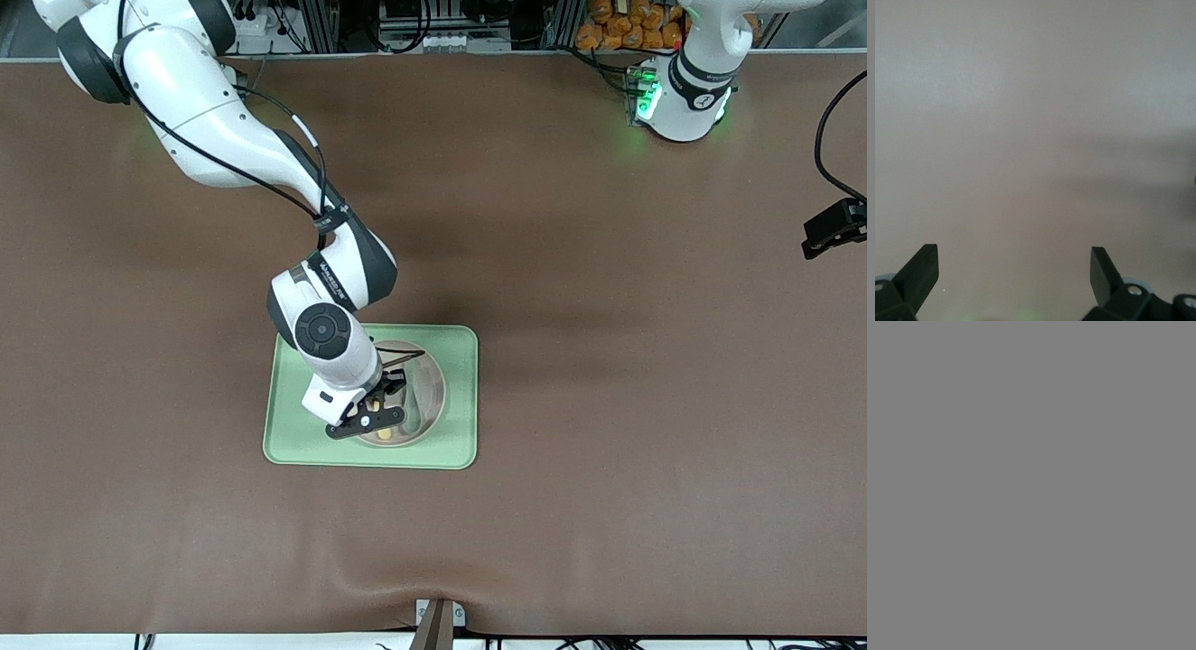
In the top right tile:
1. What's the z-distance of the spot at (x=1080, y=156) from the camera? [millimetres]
587 mm
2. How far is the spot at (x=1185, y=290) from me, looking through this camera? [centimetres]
66 cm
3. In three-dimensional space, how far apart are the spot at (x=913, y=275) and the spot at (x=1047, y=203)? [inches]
20 in
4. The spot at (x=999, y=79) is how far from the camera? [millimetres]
552 mm
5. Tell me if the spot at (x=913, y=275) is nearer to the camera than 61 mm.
nope
